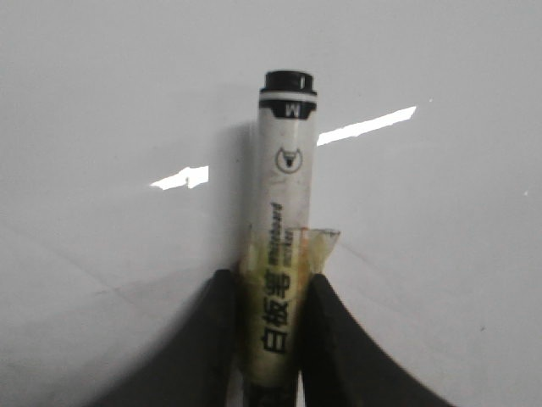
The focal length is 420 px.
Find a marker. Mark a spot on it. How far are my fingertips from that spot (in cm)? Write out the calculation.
Where the fingertips would meet: at (270, 305), depth ≈ 11.6 cm
Marker: at (273, 264), depth ≈ 9.9 cm
Forward = object depth - fingertip depth = 9.9 - 11.6 = -1.7 cm
Right of the fingertips ≈ 0.1 cm
Down from the fingertips ≈ -1.4 cm
Distance = √(forward² + right² + down²) = √((-1.7)² + 0.1² + (-1.4)²) = 2.2 cm
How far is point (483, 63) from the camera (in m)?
0.160
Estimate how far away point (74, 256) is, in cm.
10.5
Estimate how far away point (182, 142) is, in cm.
11.4
